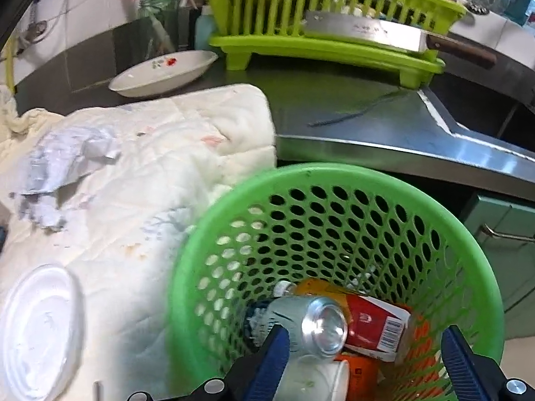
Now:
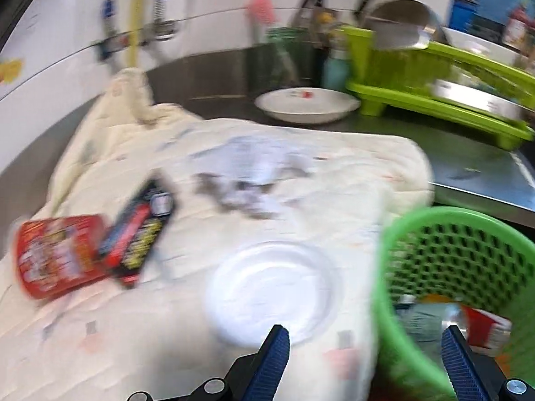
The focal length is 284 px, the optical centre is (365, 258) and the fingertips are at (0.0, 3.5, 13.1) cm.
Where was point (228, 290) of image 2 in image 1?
[16, 333]
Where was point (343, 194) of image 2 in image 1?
[136, 177]
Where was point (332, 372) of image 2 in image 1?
out of view
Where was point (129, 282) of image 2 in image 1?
out of view
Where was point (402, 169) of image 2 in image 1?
[229, 125]
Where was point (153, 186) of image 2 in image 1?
out of view
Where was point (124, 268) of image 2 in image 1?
out of view
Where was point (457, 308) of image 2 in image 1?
[325, 303]
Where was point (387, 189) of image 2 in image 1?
[207, 156]
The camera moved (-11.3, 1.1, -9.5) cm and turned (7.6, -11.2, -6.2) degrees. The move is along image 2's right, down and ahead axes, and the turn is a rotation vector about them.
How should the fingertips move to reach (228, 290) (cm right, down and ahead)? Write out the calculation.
Same point in image 1: (16, 333)
Lens distortion: too large to triangulate
Depth by eye ≈ 20.1 cm
Right of the camera ≈ -10.6 cm
Down from the camera ≈ 2.5 cm
Offset = (right, down, depth) − fingertips = (-10.6, 2.5, 20.1) − (0.0, 3.5, 13.1) = (-10.6, -1.0, 7.0) cm
Between the fingers? no
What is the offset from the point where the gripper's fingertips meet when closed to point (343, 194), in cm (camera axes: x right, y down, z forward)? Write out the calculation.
Same point in image 1: (136, 177)
Lens distortion: too large to triangulate
Depth by eye ≈ 29.6 cm
Right of the camera ≈ -2.4 cm
Down from the camera ≈ -6.8 cm
Offset = (right, down, depth) − fingertips = (-2.4, -6.8, 29.6) − (0.0, 3.5, 13.1) = (-2.4, -10.3, 16.5) cm
Between the fingers? no
